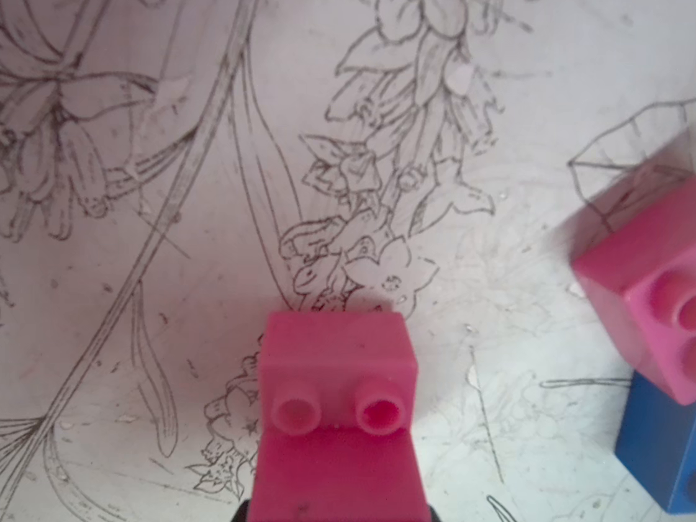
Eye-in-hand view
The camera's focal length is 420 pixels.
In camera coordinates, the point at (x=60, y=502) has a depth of one hundred twelve millimetres.
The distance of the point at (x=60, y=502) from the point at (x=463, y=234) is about one hundred twenty-eight millimetres.
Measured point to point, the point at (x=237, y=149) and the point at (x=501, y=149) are fifty-six millimetres apart.
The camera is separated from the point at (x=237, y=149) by eighty-nine millimetres.
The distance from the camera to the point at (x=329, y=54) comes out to eighty-five millimetres.
